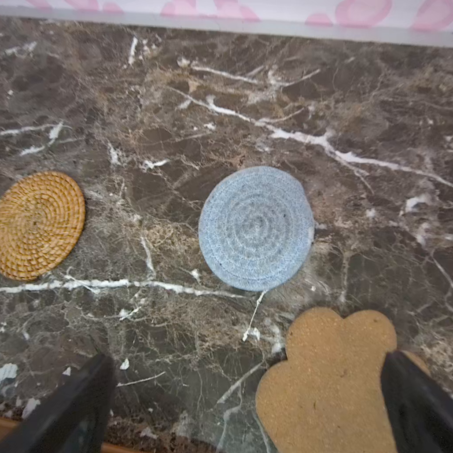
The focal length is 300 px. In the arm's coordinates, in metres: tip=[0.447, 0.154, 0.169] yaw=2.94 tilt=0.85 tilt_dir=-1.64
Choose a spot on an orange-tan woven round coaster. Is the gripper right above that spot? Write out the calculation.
Orange-tan woven round coaster: at (35, 224)
Spot straight below the gripper: (271, 341)
Error right in the image ≈ -0.236 m
Error up in the image ≈ 0.101 m
Image right, in the arm's axes = (cos(yaw), sin(yaw)) = (cos(2.94), sin(2.94)) = (-0.980, 0.200)
Image up, in the arm's axes = (-sin(yaw), cos(yaw)) = (-0.200, -0.980)
Move = error right · image right + error up · image up = -0.236 · (-0.980, 0.200) + 0.101 · (-0.200, -0.980) = (0.211, -0.146) m
Target = tip + move = (0.447, 0.154) + (0.211, -0.146) = (0.658, 0.008) m
Distance to move = √(0.211² + (-0.146)²) = 0.257 m
Lined up (within 0.02 m)? 0.257 ≥ 0.02, so no
